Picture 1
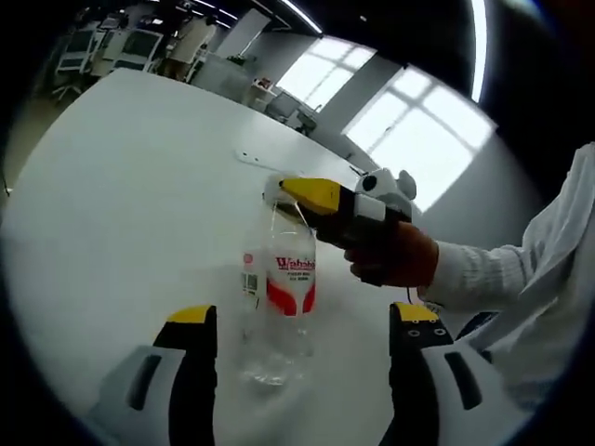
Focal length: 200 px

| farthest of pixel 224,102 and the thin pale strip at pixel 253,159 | pixel 224,102 |
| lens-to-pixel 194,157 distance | 12.1 inches |
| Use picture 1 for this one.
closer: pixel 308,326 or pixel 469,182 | pixel 308,326 |
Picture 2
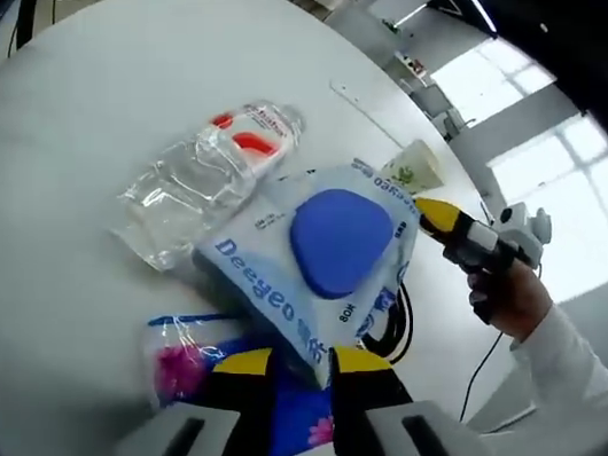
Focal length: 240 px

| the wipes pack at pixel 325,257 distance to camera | 6.5 inches |
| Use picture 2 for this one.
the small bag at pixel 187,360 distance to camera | 4.1 inches |
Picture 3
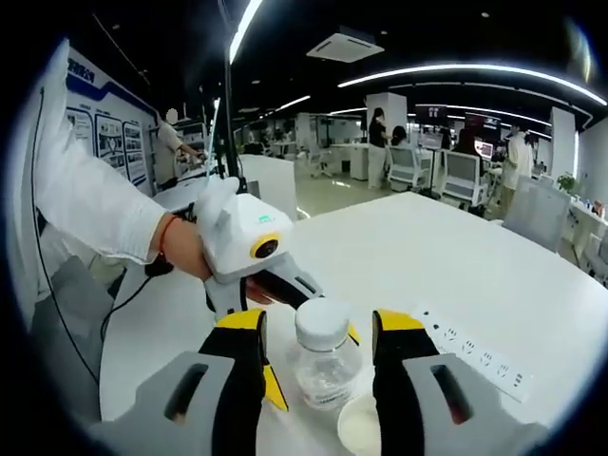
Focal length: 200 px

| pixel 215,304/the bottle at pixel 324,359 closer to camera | the bottle at pixel 324,359 |
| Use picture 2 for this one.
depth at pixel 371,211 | 8.4 inches |
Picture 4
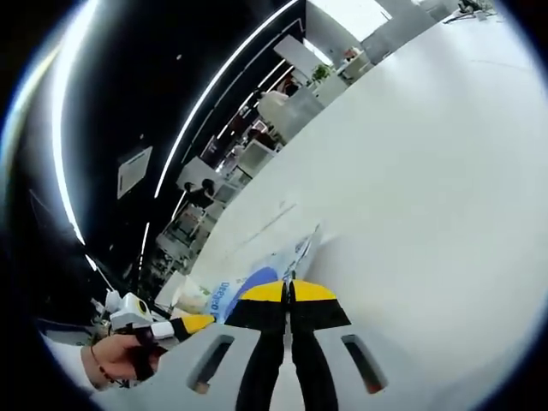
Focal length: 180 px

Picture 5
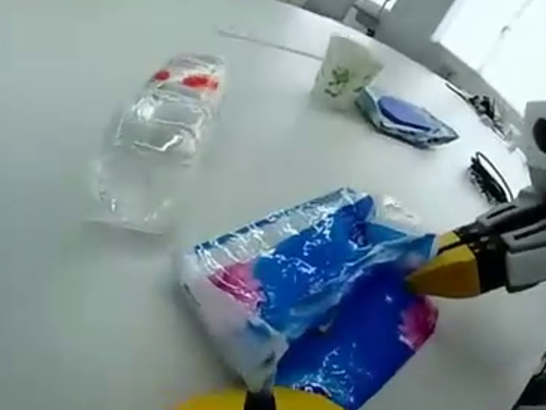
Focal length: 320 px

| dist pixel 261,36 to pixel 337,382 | 20.9 inches |
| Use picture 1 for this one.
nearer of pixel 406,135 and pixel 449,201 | pixel 449,201 |
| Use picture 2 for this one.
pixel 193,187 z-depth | 4.1 inches |
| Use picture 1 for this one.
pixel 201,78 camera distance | 38.7 inches |
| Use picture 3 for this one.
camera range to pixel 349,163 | 186.7 inches |
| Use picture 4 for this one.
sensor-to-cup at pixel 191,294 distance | 9.0 inches |
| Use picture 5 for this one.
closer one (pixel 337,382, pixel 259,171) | pixel 337,382 |
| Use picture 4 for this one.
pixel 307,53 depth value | 162.2 inches |
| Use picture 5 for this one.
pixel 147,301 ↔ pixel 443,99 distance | 42.7 inches |
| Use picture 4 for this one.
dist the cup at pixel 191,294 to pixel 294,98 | 57.6 inches |
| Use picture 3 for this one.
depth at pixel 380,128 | 116.6 inches |
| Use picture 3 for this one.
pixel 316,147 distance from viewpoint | 198.6 inches |
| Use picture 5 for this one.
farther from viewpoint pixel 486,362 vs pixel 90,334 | pixel 486,362 |
